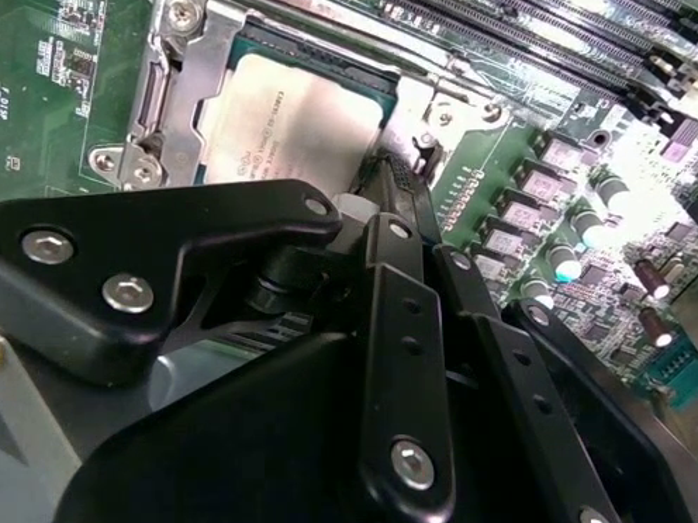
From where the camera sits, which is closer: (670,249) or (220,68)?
(220,68)

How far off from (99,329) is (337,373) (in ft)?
0.111

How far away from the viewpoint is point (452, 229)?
172 mm

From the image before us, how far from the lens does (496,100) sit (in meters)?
0.146

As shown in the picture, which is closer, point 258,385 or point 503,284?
point 258,385

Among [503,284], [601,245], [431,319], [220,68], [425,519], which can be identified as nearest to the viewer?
[425,519]

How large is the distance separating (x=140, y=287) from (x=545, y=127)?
0.389 feet

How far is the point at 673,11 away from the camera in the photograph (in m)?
0.129

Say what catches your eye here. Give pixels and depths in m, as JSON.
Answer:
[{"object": "chip", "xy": [283, 125], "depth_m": 0.144}]

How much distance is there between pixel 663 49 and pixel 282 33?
3.73 inches

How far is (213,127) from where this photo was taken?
145 mm

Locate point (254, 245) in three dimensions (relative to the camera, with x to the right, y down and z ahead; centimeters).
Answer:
(-1.7, -0.3, 10.1)

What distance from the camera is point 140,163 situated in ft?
0.505

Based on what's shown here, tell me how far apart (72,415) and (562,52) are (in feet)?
0.432

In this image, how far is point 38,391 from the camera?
0.228ft

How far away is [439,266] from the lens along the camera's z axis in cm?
12.3

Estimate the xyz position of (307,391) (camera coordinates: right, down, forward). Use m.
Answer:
(-0.006, 0.018, 0.079)

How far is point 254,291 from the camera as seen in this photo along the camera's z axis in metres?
0.111
